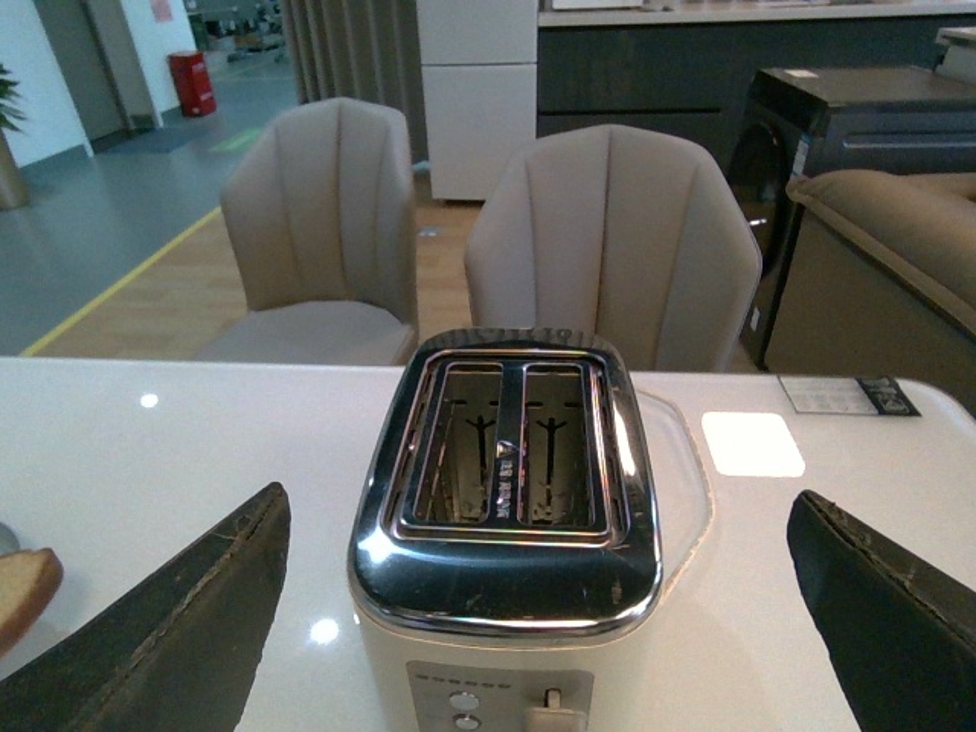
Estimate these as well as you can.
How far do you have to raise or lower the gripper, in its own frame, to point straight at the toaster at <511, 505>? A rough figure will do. You'd move 14 cm down.
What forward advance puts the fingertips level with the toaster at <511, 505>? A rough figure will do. It's 16 cm.
